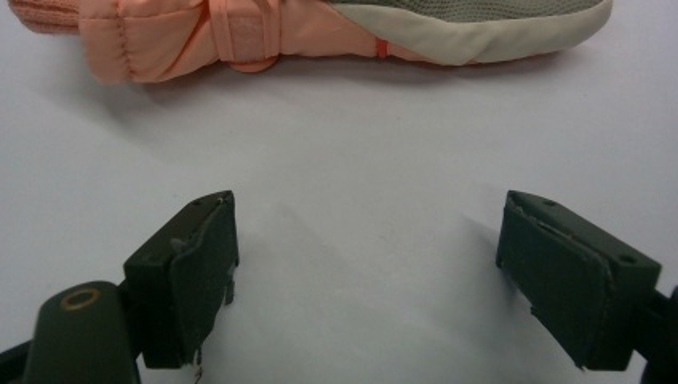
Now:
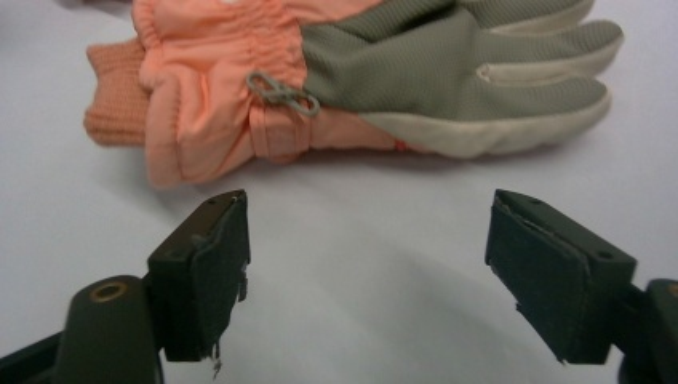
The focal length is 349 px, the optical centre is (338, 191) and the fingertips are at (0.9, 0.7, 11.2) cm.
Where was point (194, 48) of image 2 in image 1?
out of view
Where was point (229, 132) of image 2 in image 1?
[184, 11]
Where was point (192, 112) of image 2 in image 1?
out of view
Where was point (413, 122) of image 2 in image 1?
[396, 14]
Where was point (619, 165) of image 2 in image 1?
[617, 81]
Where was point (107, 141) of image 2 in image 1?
[36, 19]
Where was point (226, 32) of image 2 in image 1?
out of view
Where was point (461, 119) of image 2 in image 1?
[449, 15]
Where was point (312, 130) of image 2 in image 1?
[282, 20]
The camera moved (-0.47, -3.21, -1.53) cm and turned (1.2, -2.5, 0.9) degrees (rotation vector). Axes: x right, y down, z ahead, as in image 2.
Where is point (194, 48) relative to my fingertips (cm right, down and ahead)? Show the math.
In image 1: out of view, so can't triangulate
Estimated depth ≈ 13.5 cm
Right of the camera = (x − centre x) × depth / focal length = (194 − 338) × 13.5 / 349 = -5.6 cm
Down from the camera = (y − centre y) × depth / focal length = (48 − 191) × 13.5 / 349 = -5.5 cm
From the fingertips = (right, down, depth) − fingertips = (-5.6, -5.5, 13.5) − (0.9, 0.7, 11.2) = (-6.5, -6.2, 2.3) cm
Would closing now pinch that exact spot? no
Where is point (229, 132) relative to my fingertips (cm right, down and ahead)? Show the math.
In image 1: (184, 11)
Lens distortion: small
Corrected for the turn = (184, 11) rotated by (-1.2, 2.5, -0.9) degrees = (201, 26)
Disparity in y = 26 − 132 = -106 px
Pixels from centre = 26 − 191 = -165 px
Depth = (focal length × move down − pixels from centre × move ahead) / disparity = (349 × (-3.21) − (-165) × (-1.53)) / (-106) = (-1120.29 − 252.45) / (-106) = -1372.74 / (-106) = 13.0 cm
Right of the camera = (x − centre x) × depth / focal length = (229 − 338) × 13.0 / 349 = -4.1 cm
Down from the camera = (y − centre y) × depth / focal length = (132 − 191) × 13.0 / 349 = -2.2 cm
From the fingertips = (right, down, depth) − fingertips = (-4.1, -2.2, 13.0) − (0.9, 0.7, 11.2) = (-5.0, -2.9, 1.8) cm
Would closing now pinch that exact spot? no
